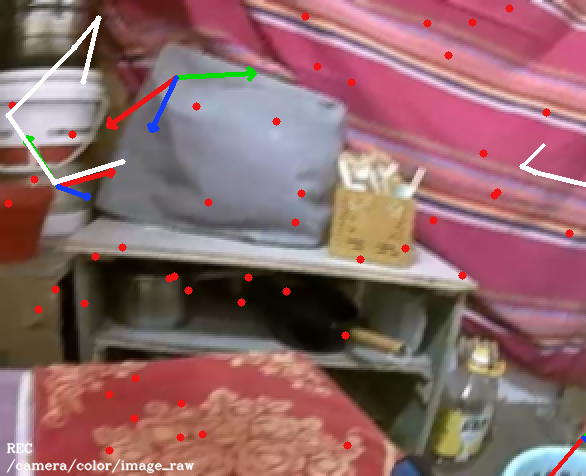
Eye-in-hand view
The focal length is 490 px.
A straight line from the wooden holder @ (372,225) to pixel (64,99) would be twenty-six inches long.
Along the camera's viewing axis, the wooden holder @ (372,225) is thirty-six inches out.
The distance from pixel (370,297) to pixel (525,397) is thirty-seven inches.
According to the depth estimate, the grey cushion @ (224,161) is thirty-six inches from the camera.
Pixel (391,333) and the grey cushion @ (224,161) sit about nineteen inches from each other.
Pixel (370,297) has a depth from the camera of forty-two inches.
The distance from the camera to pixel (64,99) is thirty-six inches.
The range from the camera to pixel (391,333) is forty inches.
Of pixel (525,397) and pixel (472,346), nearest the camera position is pixel (472,346).
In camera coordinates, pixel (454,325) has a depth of thirty-seven inches.
